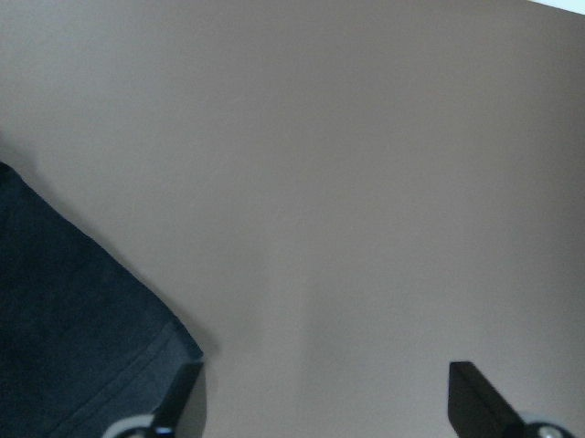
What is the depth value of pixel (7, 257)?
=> about 20.4 centimetres
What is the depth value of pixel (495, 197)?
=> about 27.0 centimetres
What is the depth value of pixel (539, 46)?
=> about 33.2 centimetres
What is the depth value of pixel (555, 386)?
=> about 23.0 centimetres
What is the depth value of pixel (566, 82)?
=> about 32.3 centimetres
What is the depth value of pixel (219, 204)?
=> about 23.9 centimetres
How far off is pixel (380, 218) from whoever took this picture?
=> about 25.1 centimetres
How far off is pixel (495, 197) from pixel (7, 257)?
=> about 27.8 centimetres
